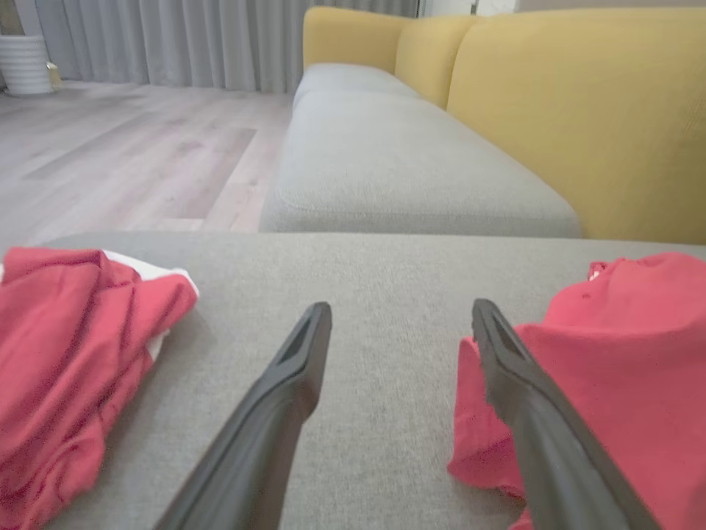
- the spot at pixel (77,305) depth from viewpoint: 20.3 centimeters.
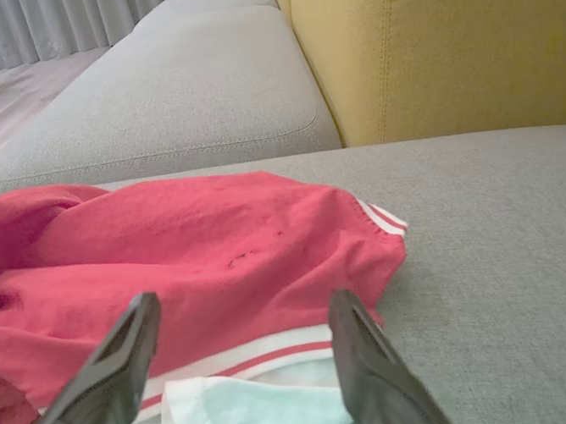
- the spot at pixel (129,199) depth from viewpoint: 22.3 centimeters.
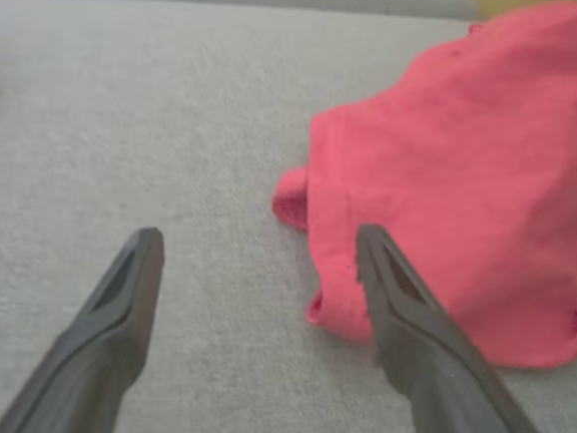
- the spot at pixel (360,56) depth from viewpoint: 35.0 centimeters.
